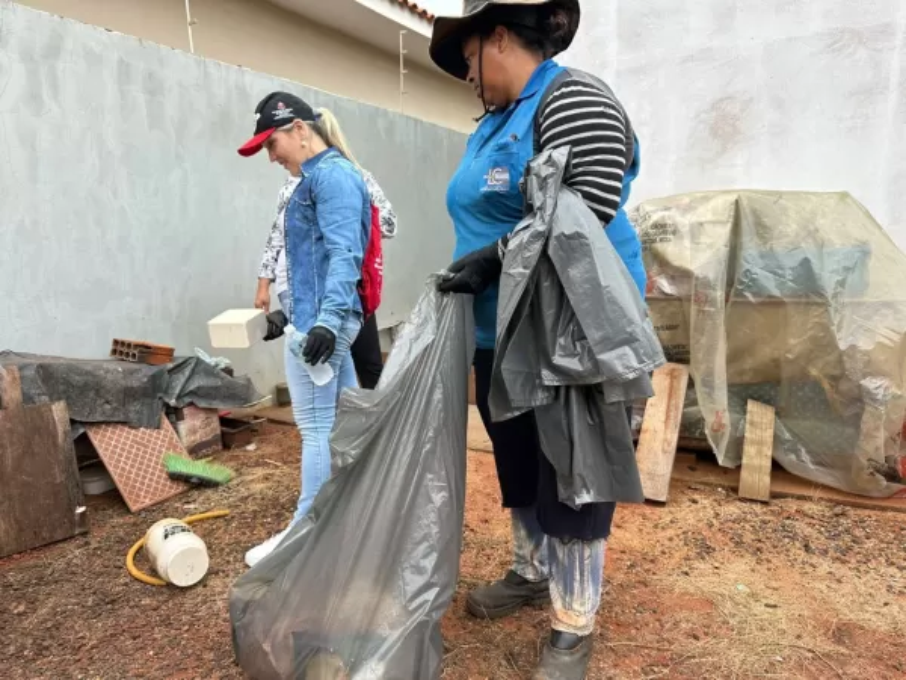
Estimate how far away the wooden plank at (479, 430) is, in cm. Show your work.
Endpoints: (475, 405), (475, 451)
Physical span ~ 30.8 cm
Span in pixels = 451 - 405 = 46 px
Focal length ~ 620 px
Distance from the camera = focal length * physical span / span in pixels = 620 * 30.8 / 46 = 415.1 cm
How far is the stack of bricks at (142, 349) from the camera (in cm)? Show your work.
Endpoints: (110, 347), (173, 356)
Physical span ~ 37.0 cm
Span in pixels = sqrt((173 - 110)**2 + (356 - 347)**2) = 64 px
Distance from the camera = focal length * physical span / span in pixels = 620 * 37.0 / 64 = 358.4 cm
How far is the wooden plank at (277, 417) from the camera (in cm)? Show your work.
Endpoints: (255, 412), (293, 417)
Physical span ~ 29.3 cm
Span in pixels = sqrt((293 - 255)**2 + (417 - 412)**2) = 38 px
Distance from the camera = focal length * physical span / span in pixels = 620 * 29.3 / 38 = 478.1 cm
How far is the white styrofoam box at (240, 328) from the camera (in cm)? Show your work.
Endpoints: (207, 327), (267, 327)
Physical span ~ 25.1 cm
Span in pixels = 267 - 207 = 60 px
Distance from the camera = focal length * physical span / span in pixels = 620 * 25.1 / 60 = 259.4 cm
